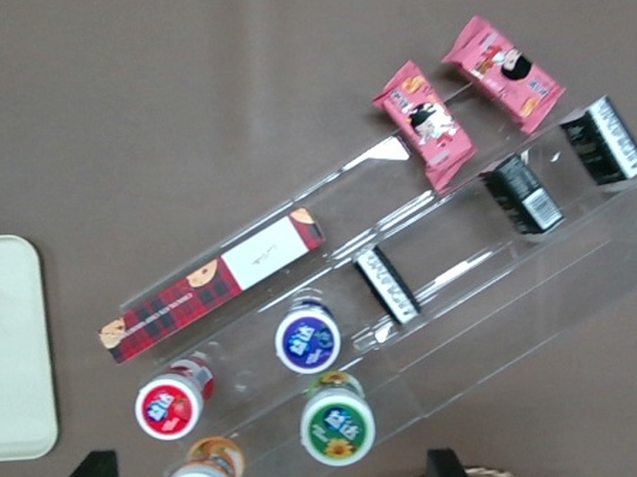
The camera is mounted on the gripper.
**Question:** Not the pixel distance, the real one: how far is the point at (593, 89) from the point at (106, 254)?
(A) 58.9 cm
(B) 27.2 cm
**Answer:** A

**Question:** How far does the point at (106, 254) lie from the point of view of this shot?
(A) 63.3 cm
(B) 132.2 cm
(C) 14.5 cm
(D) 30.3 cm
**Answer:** A

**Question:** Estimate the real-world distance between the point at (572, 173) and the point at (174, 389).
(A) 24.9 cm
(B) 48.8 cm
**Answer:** B

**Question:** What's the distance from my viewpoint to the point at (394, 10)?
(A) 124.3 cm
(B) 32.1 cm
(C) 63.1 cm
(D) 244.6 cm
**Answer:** C

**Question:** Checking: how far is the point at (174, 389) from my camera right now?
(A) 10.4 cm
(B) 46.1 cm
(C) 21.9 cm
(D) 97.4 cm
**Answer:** B

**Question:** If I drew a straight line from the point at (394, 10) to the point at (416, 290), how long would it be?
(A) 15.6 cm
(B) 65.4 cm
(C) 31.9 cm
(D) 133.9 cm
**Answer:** C

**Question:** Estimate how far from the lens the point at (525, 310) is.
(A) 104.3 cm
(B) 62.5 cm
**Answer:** B

